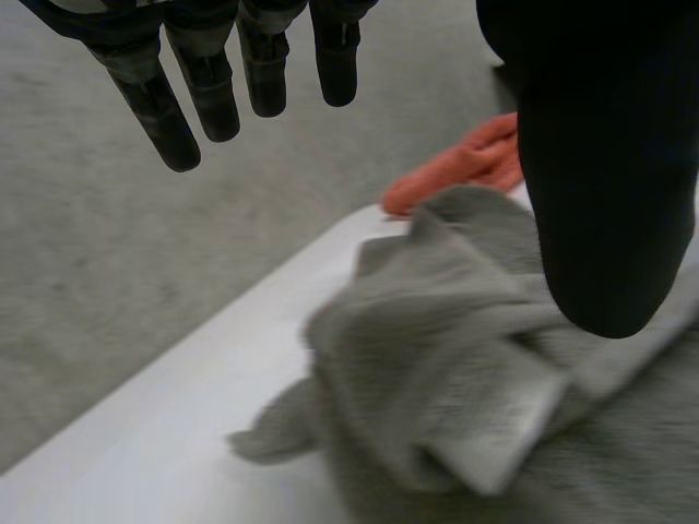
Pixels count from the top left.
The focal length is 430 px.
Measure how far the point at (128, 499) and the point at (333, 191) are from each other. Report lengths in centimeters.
65.9 cm
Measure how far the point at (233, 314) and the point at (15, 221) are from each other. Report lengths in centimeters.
29.5 cm
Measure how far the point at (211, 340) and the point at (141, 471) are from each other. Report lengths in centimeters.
22.4 cm
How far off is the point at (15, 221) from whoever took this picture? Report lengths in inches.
20.3 in
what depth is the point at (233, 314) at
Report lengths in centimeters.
65.1 cm
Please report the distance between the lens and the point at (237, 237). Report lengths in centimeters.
73.3 cm
